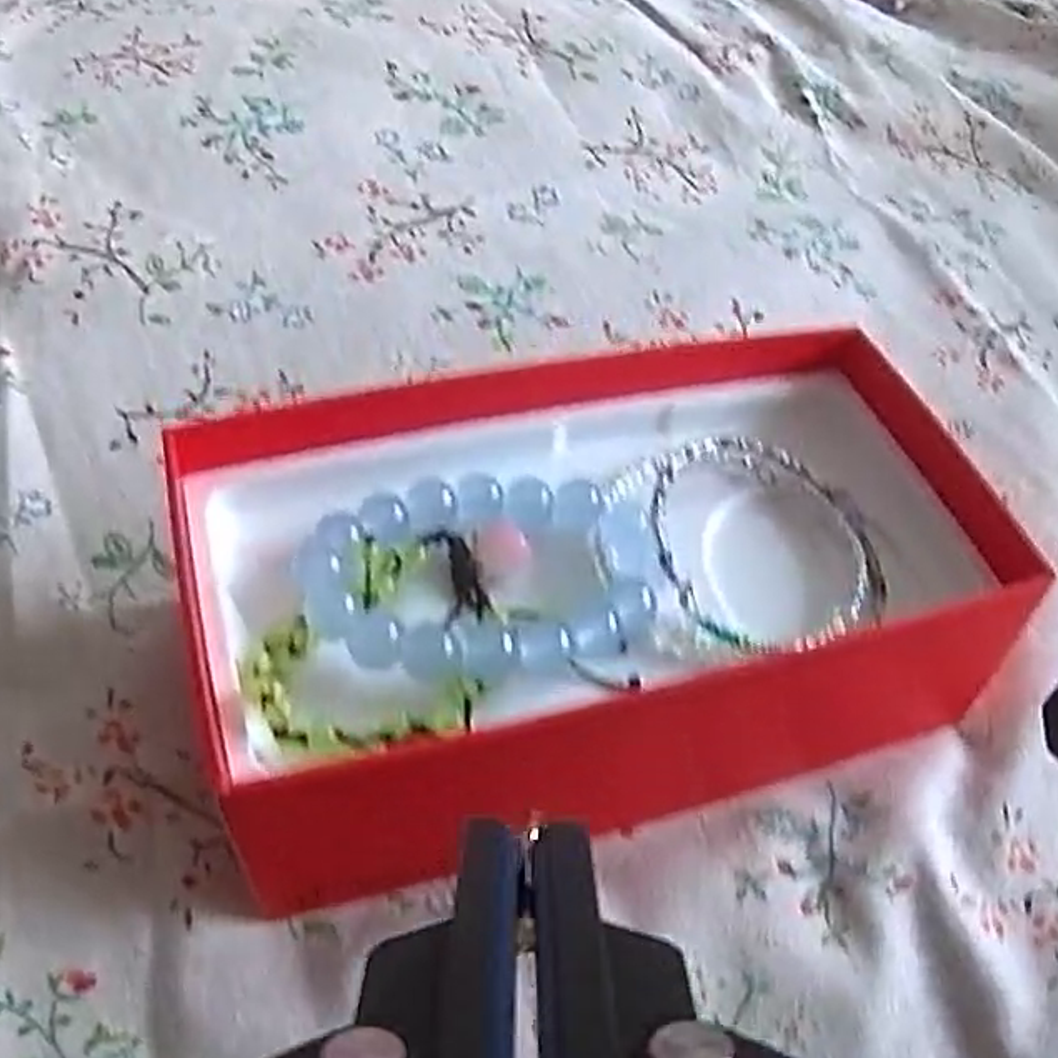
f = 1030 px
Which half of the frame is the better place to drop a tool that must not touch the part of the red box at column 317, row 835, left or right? right
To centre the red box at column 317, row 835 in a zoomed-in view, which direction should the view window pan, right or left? left
